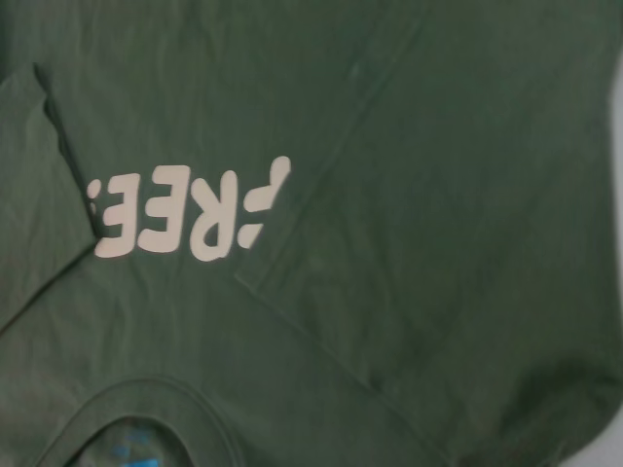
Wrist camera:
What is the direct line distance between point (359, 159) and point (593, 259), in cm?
11.5 cm

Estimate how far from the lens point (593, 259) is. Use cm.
22.1 cm

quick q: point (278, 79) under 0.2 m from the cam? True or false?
False

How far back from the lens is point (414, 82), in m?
0.280 m

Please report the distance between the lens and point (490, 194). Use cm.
24.5 cm

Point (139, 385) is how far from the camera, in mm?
337 mm

